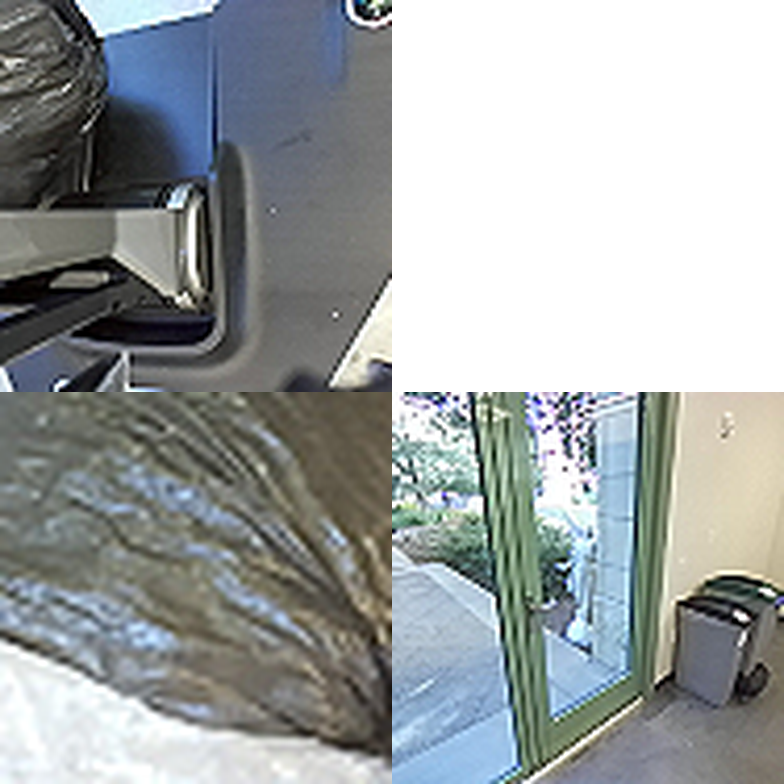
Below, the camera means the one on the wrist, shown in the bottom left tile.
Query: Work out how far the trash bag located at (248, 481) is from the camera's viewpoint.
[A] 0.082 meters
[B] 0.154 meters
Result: [B]
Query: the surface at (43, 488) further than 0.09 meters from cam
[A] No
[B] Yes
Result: [B]
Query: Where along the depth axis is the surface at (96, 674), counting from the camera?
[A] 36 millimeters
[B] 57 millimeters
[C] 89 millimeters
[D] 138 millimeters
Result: [D]
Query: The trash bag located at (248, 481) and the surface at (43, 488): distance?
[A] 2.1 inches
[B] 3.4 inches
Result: [A]
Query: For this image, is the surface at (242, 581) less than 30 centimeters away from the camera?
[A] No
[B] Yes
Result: [B]
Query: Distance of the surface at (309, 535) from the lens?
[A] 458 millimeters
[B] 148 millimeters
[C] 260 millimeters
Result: [B]
